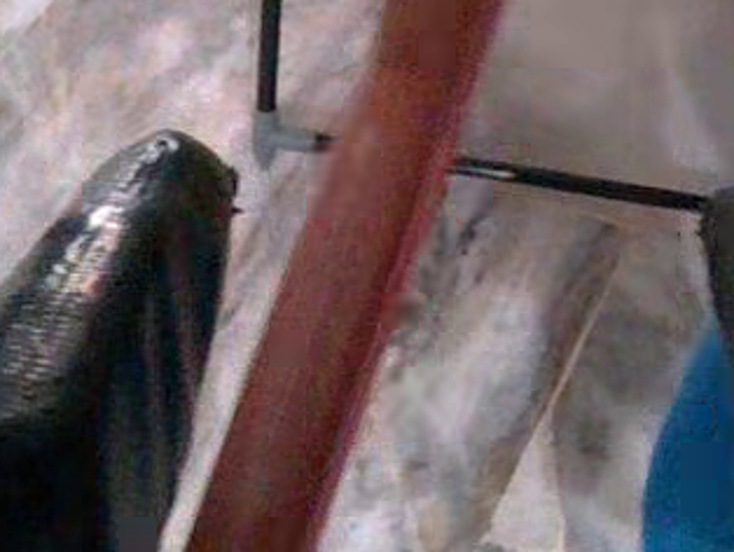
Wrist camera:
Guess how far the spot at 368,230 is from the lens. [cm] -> 9.1 centimetres
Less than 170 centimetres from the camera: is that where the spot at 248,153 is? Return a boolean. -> true
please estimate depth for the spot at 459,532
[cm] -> 80.7 centimetres
